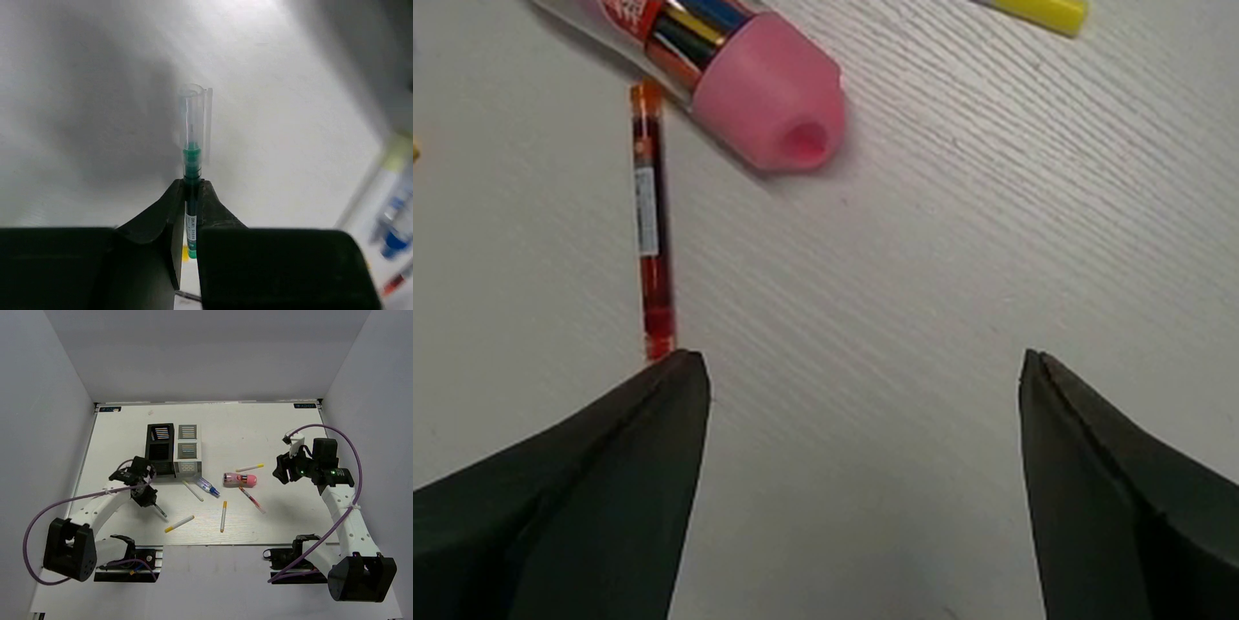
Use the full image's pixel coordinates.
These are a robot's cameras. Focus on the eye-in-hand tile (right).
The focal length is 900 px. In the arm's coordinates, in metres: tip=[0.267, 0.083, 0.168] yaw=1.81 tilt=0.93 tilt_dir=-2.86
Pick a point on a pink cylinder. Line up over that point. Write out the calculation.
Pink cylinder: pixel (660, 5)
Spot straight below the gripper: (907, 341)
Offset right in the image: about -0.073 m
Offset up in the image: about 0.100 m
Image right, in the arm's axes = (cos(yaw), sin(yaw)) = (cos(1.81), sin(1.81)) = (-0.237, 0.972)
Image up, in the arm's axes = (-sin(yaw), cos(yaw)) = (-0.972, -0.237)
Move = offset right * image right + offset up * image up = -0.073 * (-0.237, 0.972) + 0.100 * (-0.972, -0.237) = (-0.080, -0.095) m
New position = tip + move = (0.267, 0.083) + (-0.080, -0.095) = (0.187, -0.012) m
Length of the move = sqrt((-0.080)^2 + (-0.095)^2) = 0.124 m
Already lined up (within 0.02 m)? 0.124 >= 0.02, so no
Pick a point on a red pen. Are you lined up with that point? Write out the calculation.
Red pen: pixel (650, 226)
Spot straight below the gripper: (907, 341)
Offset right in the image: about -0.088 m
Offset up in the image: about 0.038 m
Image right, in the arm's axes = (cos(yaw), sin(yaw)) = (cos(1.81), sin(1.81)) = (-0.237, 0.972)
Image up, in the arm's axes = (-sin(yaw), cos(yaw)) = (-0.972, -0.237)
Move = offset right * image right + offset up * image up = -0.088 * (-0.237, 0.972) + 0.038 * (-0.972, -0.237) = (-0.016, -0.095) m
New position = tip + move = (0.267, 0.083) + (-0.016, -0.095) = (0.251, -0.012) m
Length of the move = sqrt((-0.016)^2 + (-0.095)^2) = 0.096 m
Lined up (within 0.02 m)? 0.096 >= 0.02, so no
